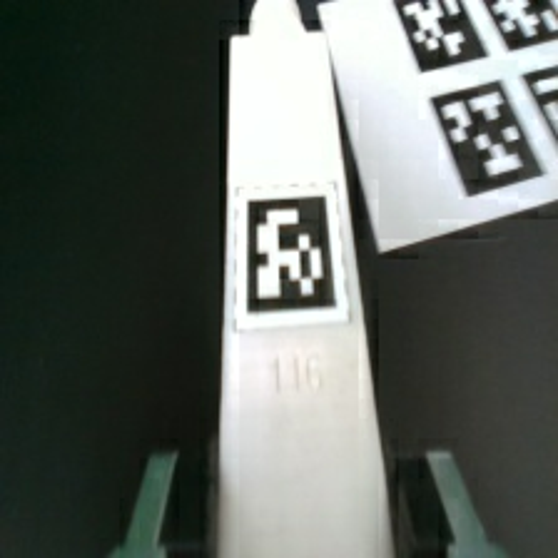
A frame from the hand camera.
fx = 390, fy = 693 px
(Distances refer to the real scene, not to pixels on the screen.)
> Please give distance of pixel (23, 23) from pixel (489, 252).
roughly 32.4 cm
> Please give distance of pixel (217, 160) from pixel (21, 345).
roughly 11.3 cm
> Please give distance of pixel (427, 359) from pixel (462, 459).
roughly 2.9 cm
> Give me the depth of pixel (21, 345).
The camera is 19.1 cm from pixel (21, 345).
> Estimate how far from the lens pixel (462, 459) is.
That's 16.6 cm.
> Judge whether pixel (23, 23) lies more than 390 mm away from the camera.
No.
